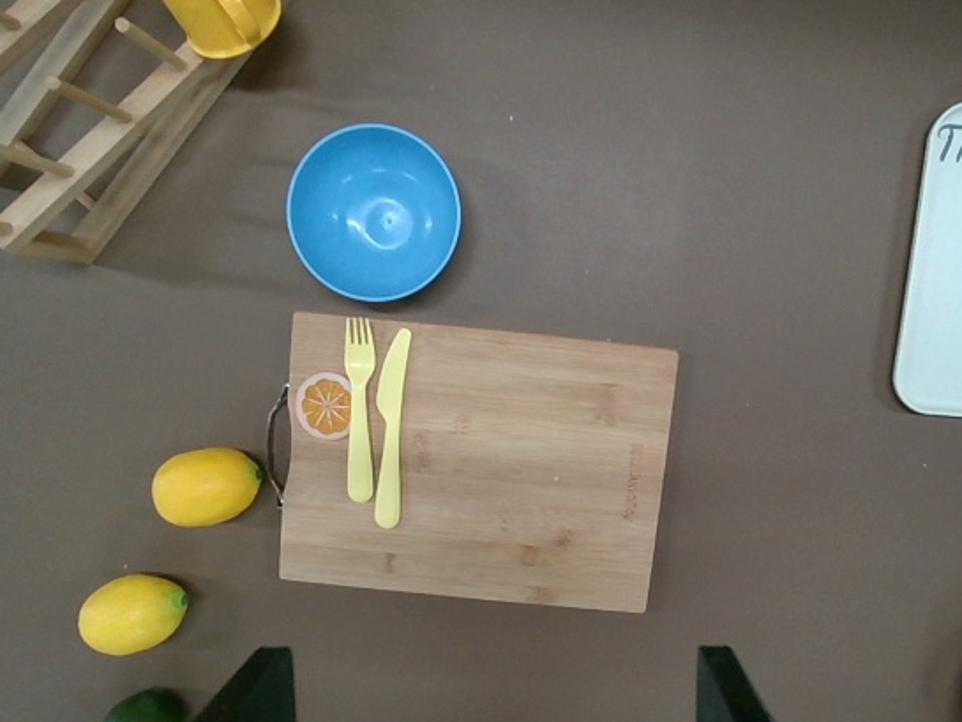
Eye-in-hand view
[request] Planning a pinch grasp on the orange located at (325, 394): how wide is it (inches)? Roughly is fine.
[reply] Just about 2 in.
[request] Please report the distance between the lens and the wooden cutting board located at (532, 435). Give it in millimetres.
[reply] Roughly 594 mm.
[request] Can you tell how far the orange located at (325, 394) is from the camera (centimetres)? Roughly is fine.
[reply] I'd estimate 58 cm.
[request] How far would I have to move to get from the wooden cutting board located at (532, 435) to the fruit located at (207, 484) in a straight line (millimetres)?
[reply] About 271 mm.
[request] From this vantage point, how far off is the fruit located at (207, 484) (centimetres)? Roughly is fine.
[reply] Approximately 56 cm.
